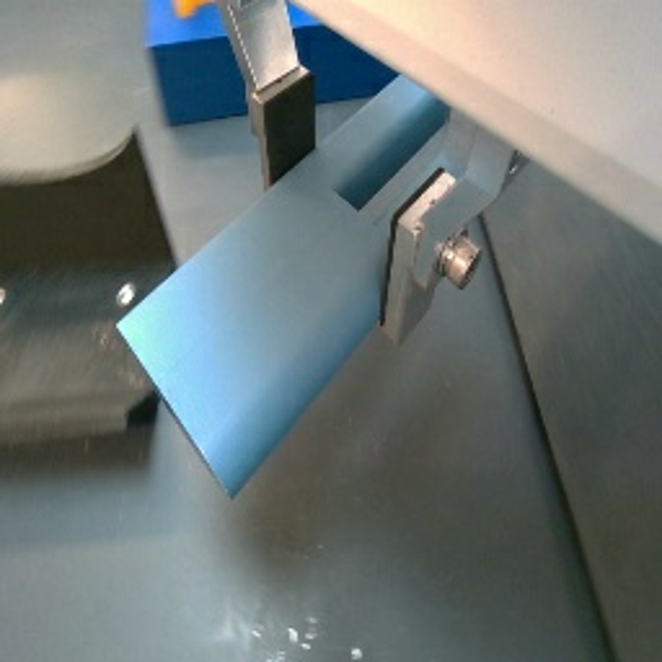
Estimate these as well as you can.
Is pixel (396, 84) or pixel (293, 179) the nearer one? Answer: pixel (293, 179)
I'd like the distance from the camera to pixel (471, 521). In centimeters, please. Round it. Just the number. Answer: 20
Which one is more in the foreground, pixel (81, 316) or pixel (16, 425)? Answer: pixel (16, 425)
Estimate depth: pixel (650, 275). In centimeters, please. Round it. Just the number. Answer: 19
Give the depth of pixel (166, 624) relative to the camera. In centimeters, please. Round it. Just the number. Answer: 18
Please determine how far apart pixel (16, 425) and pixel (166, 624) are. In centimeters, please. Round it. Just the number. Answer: 9
